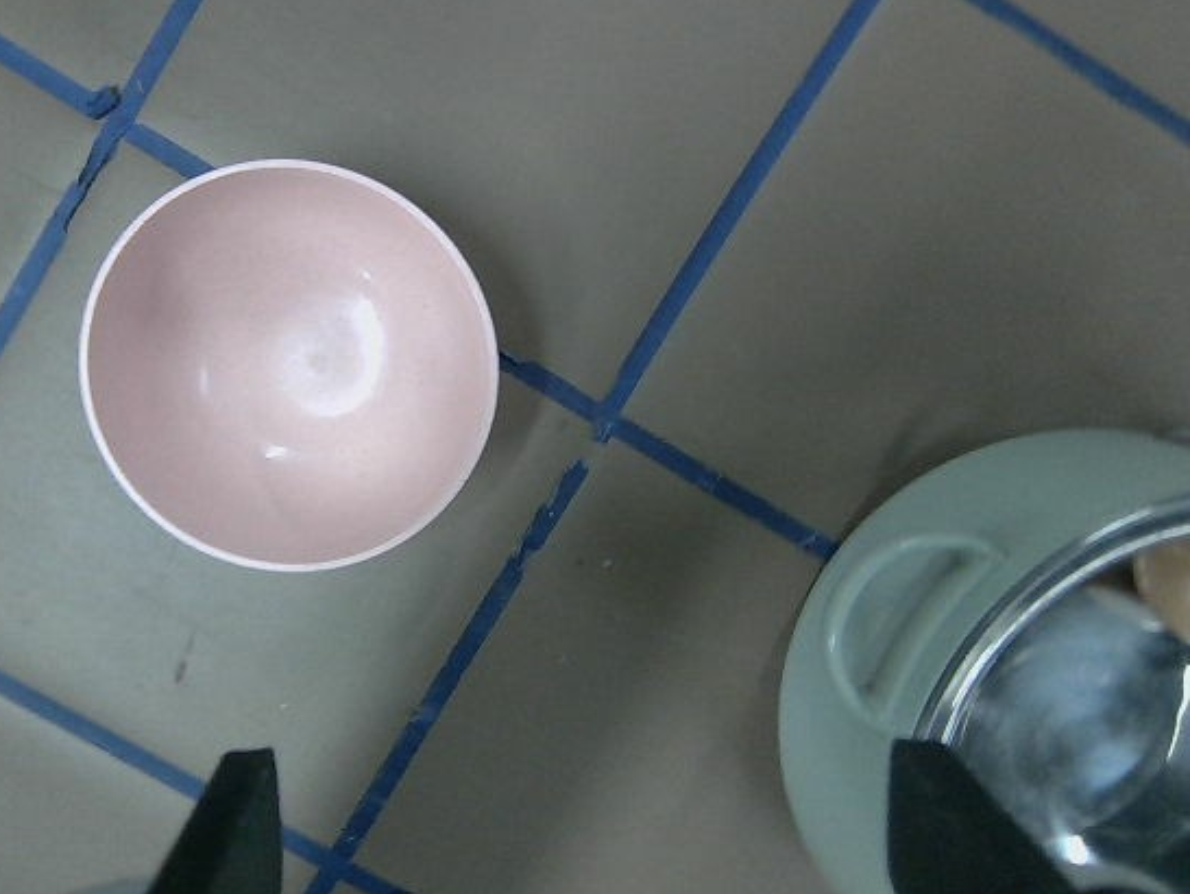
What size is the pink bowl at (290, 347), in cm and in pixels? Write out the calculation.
Physical span: about 16.4 cm
Opposite edges: (79, 366), (495, 366)
Span in pixels = 495 - 79 = 416 px
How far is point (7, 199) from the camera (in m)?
0.445
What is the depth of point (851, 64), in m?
0.439
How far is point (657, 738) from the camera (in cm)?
47.5
